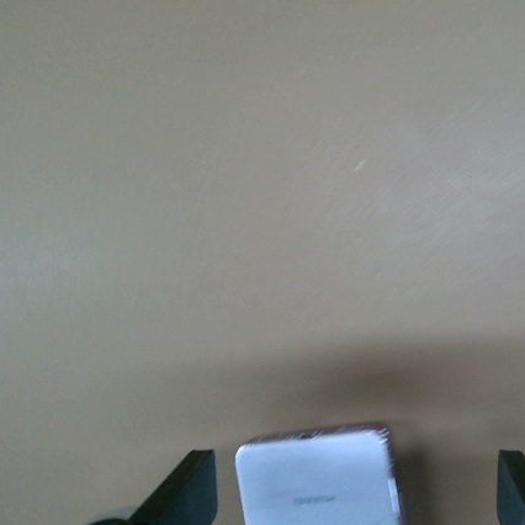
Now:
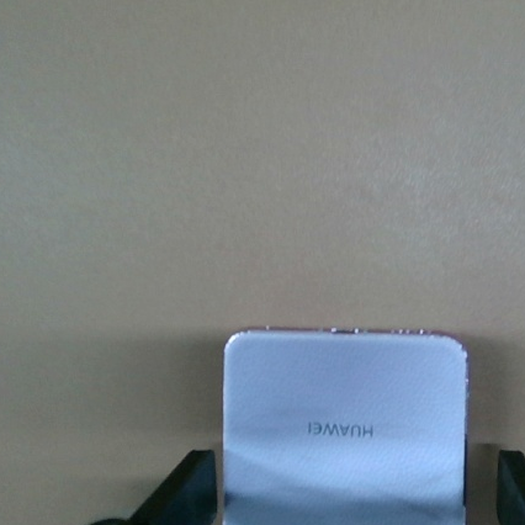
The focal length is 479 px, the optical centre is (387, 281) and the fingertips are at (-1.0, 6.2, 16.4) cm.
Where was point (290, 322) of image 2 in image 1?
[274, 432]
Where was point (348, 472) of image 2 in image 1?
out of view
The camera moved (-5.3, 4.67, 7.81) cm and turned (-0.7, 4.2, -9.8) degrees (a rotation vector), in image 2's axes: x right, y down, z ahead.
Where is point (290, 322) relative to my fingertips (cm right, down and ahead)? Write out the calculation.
In image 1: (274, 432)
Lens distortion: small
With the camera's turn undone = (274, 432) rotated by (0.7, -4.2, 9.8) degrees = (213, 404)
Parallax in y = 404 - 322 = 82 px
Pixels from centre = 404 - 281 = 123 px
Depth = (focal length × move down - pixels from centre × move ahead) / parallax = (479 × 4.67 - 123 × 7.81) / 82 = (2236.93 - 960.63) / 82 = 1276.3 / 82 = 15.6 cm
Right of the camera = (x - centre x) × depth / focal length = (290 - 387) × 15.6 / 479 = -3.2 cm
Down from the camera = (y - centre y) × depth / focal length = (322 - 281) × 15.6 / 479 = 1.3 cm
From the fingertips = (right, down, depth) - fingertips = (-3.2, 1.3, 15.6) - (-1.0, 6.2, 16.4) = (-2.2, -4.9, -0.8) cm
Would closing now pinch that exact spot? no
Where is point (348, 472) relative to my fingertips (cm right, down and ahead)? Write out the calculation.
In image 1: out of view, so can't triangulate
Estimated depth ≈ 14.1 cm
Right of the camera = (x - centre x) × depth / focal length = (348 - 387) × 14.1 / 479 = -1.1 cm
Down from the camera = (y - centre y) × depth / focal length = (472 - 281) × 14.1 / 479 = 5.6 cm
From the fingertips = (right, down, depth) - fingertips = (-1.1, 5.6, 14.1) - (-1.0, 6.2, 16.4) = (-0.1, -0.6, -2.3) cm
Would closing now pinch that exact spot? yes
